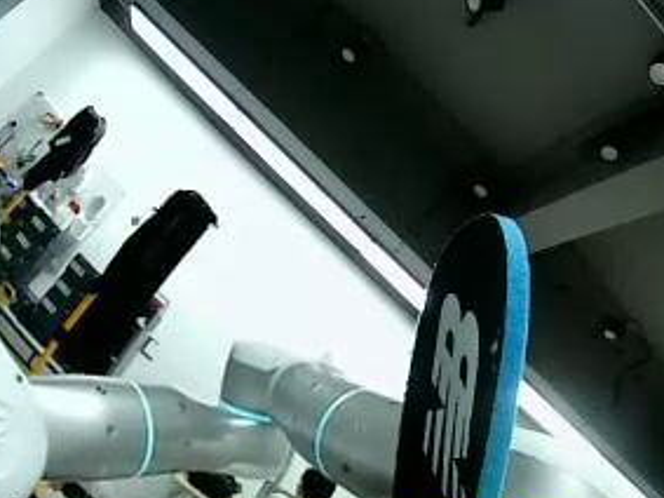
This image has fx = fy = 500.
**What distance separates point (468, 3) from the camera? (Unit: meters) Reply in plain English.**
Close to 2.19m.

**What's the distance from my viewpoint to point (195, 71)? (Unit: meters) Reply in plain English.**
Approximately 3.06m.

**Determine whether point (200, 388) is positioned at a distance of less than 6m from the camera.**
yes

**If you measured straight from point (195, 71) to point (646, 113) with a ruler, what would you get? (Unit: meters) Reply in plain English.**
Close to 2.69m.

